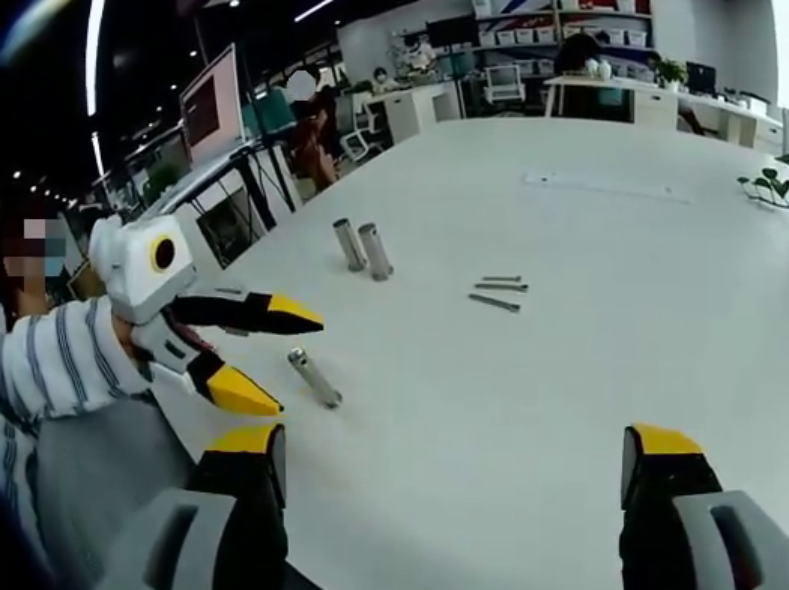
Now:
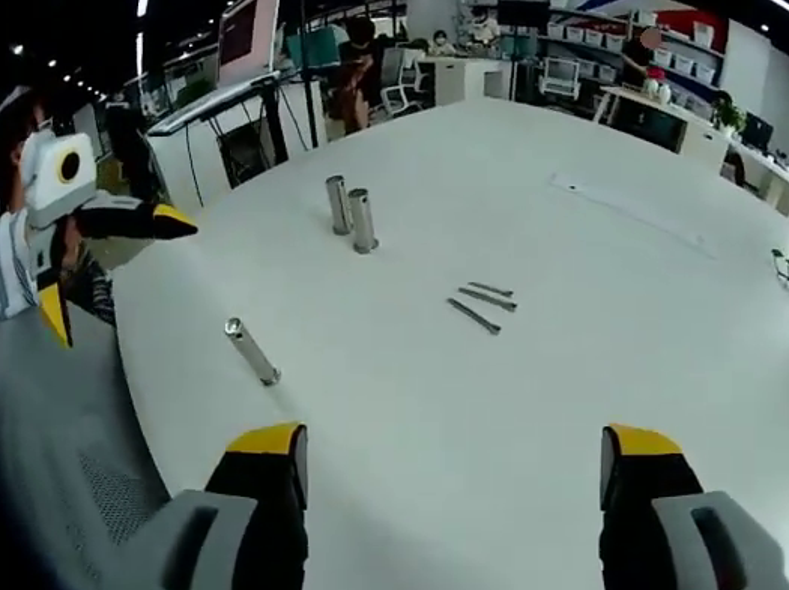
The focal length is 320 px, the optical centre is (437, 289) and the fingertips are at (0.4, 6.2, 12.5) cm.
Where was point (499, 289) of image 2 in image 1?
[509, 277]
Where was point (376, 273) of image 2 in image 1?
[400, 293]
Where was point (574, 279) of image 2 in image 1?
[569, 254]
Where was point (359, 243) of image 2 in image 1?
[377, 272]
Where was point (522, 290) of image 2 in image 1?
[528, 274]
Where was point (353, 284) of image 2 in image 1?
[383, 306]
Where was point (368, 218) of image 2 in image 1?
[381, 248]
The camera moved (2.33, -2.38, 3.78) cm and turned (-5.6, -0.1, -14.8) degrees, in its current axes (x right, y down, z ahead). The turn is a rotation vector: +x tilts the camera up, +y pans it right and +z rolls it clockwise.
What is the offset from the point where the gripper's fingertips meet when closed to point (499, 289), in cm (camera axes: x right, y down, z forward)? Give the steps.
Match in image 1: (509, 277)
Lens distortion: small
Without the rotation = (509, 277) rotated by (5.6, 0.1, 14.8) degrees = (515, 265)
Disparity in y = 265 - 289 = -24 px
Pixels from centre = 265 - 289 = -24 px
Depth = (focal length * move down - pixels from centre * move ahead) / disparity = (320 * (-2.38) - (-24) * 3.78) / (-24) = (-761.6 - (-90.72)) / (-24) = -670.88 / (-24) = 28.0 cm
Right of the camera = (x - centre x) * depth / focal length = (499 - 437) * 28.0 / 320 = 5.4 cm
Down from the camera = (y - centre y) * depth / focal length = (289 - 289) * 28.0 / 320 = 0.0 cm
Offset = (right, down, depth) - fingertips = (5.4, 0.0, 28.0) - (0.4, 6.2, 12.5) = (5.0, -6.2, 15.5) cm
Between the fingers? no
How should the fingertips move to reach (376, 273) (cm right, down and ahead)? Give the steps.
Match in image 1: (400, 293)
Lens distortion: small
Without the rotation = (400, 293) rotated by (5.6, 0.1, 14.8) degrees = (405, 252)
Disparity in x = 405 - 376 = 29 px
Pixels from centre = 405 - 437 = -32 px
Depth = (focal length * move right - pixels from centre * move ahead) / disparity = (320 * 2.33 - (-32) * 3.78) / 29 = (745.6 - (-120.96)) / 29 = 866.56 / 29 = 29.9 cm
Right of the camera = (x - centre x) * depth / focal length = (376 - 437) * 29.9 / 320 = -5.7 cm
Down from the camera = (y - centre y) * depth / focal length = (273 - 289) * 29.9 / 320 = -1.5 cm
Offset = (right, down, depth) - fingertips = (-5.7, -1.5, 29.9) - (0.4, 6.2, 12.5) = (-6.1, -7.7, 17.4) cm
Between the fingers? no
